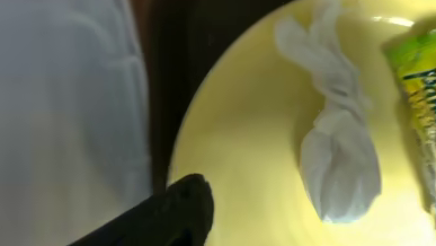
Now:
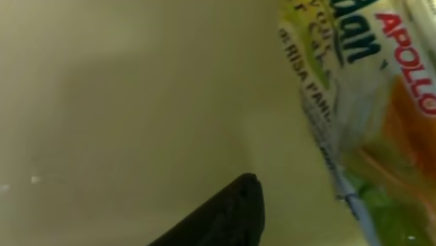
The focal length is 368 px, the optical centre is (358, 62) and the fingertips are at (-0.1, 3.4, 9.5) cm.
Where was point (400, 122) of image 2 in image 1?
out of view
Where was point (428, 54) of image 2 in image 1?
out of view
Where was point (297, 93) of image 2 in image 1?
[415, 166]
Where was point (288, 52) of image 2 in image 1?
[417, 141]
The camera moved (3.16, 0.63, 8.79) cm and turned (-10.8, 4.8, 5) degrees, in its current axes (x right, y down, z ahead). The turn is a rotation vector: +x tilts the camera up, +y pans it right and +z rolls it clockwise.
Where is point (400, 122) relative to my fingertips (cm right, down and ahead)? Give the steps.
Same point in image 1: out of view, so can't triangulate
Depth by eye ≈ 9.9 cm
Right of the camera = (x − centre x) × depth / focal length = (400 − 358) × 9.9 / 368 = 1.1 cm
Down from the camera = (y − centre y) × depth / focal length = (122 − 62) × 9.9 / 368 = 1.6 cm
From the fingertips = (right, down, depth) − fingertips = (1.1, 1.6, 9.9) − (-0.1, 3.4, 9.5) = (1.2, -1.8, 0.4) cm
Would the fingertips close on that exact spot? maybe
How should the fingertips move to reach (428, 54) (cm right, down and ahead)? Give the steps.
Same point in image 1: out of view, so can't triangulate
Depth by eye ≈ 9.4 cm
Right of the camera = (x − centre x) × depth / focal length = (428 − 358) × 9.4 / 368 = 1.8 cm
Down from the camera = (y − centre y) × depth / focal length = (54 − 62) × 9.4 / 368 = -0.2 cm
From the fingertips = (right, down, depth) − fingertips = (1.8, -0.2, 9.4) − (-0.1, 3.4, 9.5) = (1.9, -3.6, -0.1) cm
Would the fingertips close on that exact spot? no
